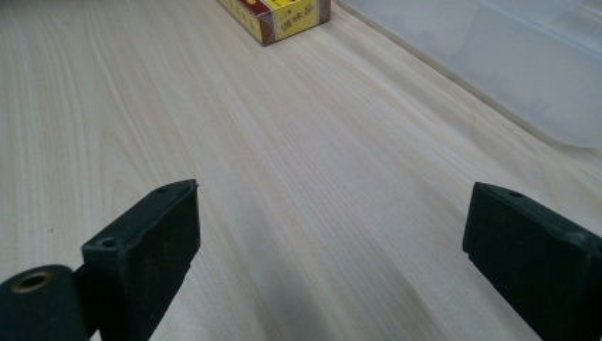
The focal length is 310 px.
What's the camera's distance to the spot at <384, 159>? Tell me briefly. Around 15.9 cm.
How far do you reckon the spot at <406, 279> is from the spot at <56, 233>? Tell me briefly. About 16.1 cm apart.
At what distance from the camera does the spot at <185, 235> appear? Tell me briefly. Roughly 7.9 cm.
